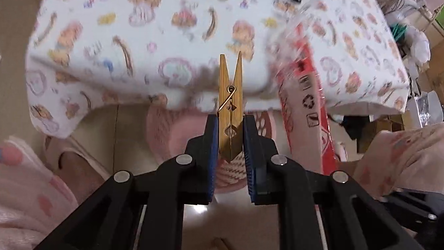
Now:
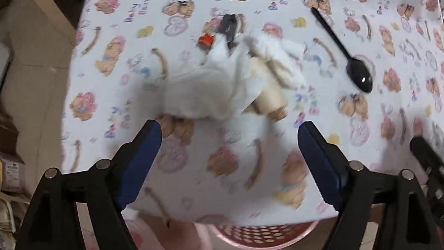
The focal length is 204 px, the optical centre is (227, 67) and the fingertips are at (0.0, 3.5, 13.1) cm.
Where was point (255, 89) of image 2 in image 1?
out of view
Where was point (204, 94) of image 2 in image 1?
out of view
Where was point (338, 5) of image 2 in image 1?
out of view
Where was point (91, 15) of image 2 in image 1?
out of view
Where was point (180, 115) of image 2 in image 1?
out of view
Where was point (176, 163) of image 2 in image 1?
[145, 19]
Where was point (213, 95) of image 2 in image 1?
out of view
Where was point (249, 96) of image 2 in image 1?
out of view
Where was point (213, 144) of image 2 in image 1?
[176, 7]
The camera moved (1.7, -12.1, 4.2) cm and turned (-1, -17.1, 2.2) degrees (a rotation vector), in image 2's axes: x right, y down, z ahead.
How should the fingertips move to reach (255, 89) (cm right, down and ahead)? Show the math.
In image 1: out of view, so can't triangulate
Depth by eye ≈ 14.3 cm
Right of the camera = (x - centre x) · depth / focal length = (255 - 227) · 14.3 / 204 = 2.0 cm
Down from the camera = (y - centre y) · depth / focal length = (89 - 67) · 14.3 / 204 = 1.5 cm
From the fingertips = (right, down, depth) - fingertips = (2.0, 1.5, 14.3) - (0.0, 3.5, 13.1) = (2.0, -2.0, 1.2) cm
Between the fingers? no
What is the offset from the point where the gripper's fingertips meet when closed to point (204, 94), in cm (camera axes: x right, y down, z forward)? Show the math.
In image 1: out of view, so can't triangulate
Depth by eye ≈ 15.0 cm
Right of the camera = (x - centre x) · depth / focal length = (204 - 227) · 15.0 / 204 = -1.7 cm
Down from the camera = (y - centre y) · depth / focal length = (94 - 67) · 15.0 / 204 = 2.0 cm
From the fingertips = (right, down, depth) - fingertips = (-1.7, 2.0, 15.0) - (0.0, 3.5, 13.1) = (-1.7, -1.5, 1.9) cm
Between the fingers? no
